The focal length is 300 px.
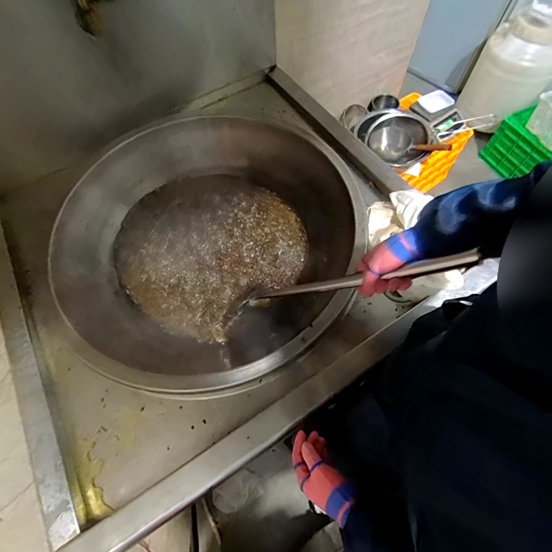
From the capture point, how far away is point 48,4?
802 millimetres

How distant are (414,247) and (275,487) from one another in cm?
114.5

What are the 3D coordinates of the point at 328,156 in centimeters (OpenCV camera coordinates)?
(14.2, -32.4, 81.7)

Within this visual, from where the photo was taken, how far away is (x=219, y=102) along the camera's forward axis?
100.4cm

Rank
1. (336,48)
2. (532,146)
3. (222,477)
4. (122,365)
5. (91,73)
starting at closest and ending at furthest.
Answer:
1. (222,477)
2. (122,365)
3. (91,73)
4. (336,48)
5. (532,146)

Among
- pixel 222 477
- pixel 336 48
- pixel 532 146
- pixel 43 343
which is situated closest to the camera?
pixel 222 477

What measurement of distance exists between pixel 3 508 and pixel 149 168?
32.41 inches

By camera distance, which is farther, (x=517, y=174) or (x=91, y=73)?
(x=517, y=174)

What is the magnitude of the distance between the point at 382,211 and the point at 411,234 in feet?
1.163

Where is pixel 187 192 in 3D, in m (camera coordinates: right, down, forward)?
(-0.276, -0.260, 0.939)

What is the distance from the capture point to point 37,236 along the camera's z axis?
0.836 metres

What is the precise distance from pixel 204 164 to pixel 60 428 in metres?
0.784

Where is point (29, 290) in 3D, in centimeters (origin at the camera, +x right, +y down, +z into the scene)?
(-61.6, 3.7, 75.4)

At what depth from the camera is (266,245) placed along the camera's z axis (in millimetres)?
863

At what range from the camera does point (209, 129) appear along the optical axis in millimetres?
925

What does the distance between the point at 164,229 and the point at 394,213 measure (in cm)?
63.1

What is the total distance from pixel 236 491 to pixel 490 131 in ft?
7.783

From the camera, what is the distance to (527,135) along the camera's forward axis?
5.100ft

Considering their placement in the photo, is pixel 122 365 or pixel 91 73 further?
pixel 91 73

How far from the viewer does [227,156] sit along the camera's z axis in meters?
0.963

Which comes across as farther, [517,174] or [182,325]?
[517,174]

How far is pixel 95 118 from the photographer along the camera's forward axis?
3.253 ft

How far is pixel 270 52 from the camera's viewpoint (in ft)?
3.578
